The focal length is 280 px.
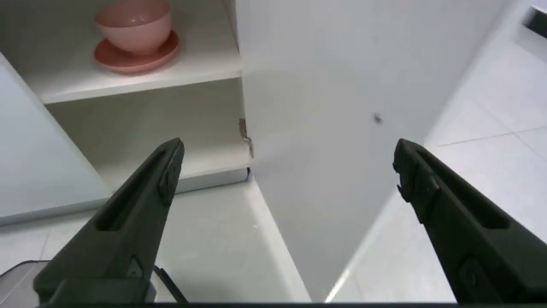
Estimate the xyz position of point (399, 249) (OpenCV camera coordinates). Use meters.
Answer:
(0.311, 0.230, 0.668)

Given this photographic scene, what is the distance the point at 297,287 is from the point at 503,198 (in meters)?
0.622

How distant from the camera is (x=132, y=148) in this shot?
2.237 ft

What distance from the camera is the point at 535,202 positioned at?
0.743 meters

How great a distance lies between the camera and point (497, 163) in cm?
82.9

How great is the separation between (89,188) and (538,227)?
114.0 centimetres

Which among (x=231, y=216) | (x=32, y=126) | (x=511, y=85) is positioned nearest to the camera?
(x=32, y=126)

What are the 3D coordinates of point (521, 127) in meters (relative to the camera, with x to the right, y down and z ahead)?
(0.834, -0.091, 0.911)

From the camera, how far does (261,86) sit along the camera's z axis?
1.645ft

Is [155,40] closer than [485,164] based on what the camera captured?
Yes

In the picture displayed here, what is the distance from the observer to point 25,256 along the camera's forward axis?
656mm

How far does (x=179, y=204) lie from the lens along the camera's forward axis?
0.723m

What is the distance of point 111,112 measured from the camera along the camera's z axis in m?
0.748

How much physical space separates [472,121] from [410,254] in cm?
57.1

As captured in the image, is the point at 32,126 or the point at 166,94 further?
the point at 166,94

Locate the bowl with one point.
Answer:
[133,22]

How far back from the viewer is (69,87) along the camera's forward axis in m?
0.521

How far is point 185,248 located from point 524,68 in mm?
1413
